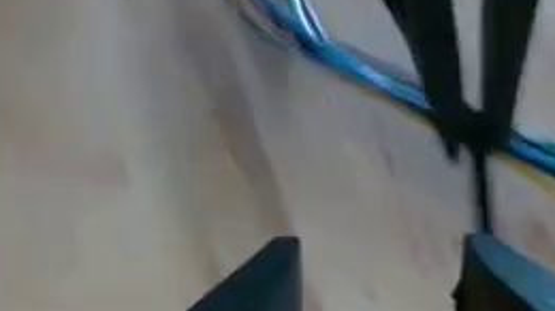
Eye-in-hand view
### How far does the camera sit from the surface at [178, 30], in centimetres? Answer in a sentence.
The surface at [178, 30] sits about 26.0 cm away.

### How far does the camera sit from the surface at [133, 37], in centimetres? Answer in a sentence.
The surface at [133, 37] sits about 25.7 cm away.

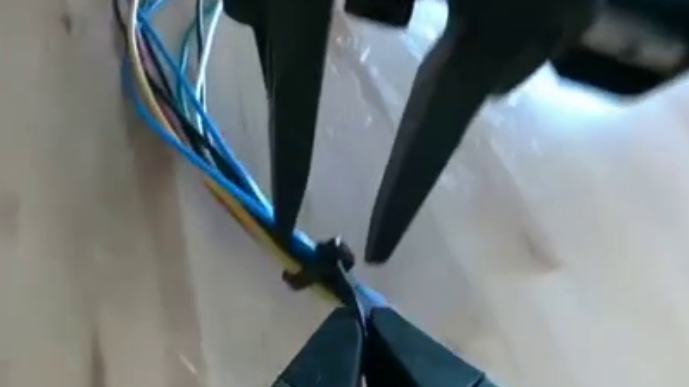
### How far does the camera sit from the surface at [201, 133], in centimetres? Answer in a sentence.
The surface at [201, 133] sits about 18.2 cm away.

### How far does the camera sit from the surface at [263, 242], in centimetres? Answer in a sentence.
The surface at [263, 242] sits about 16.7 cm away.

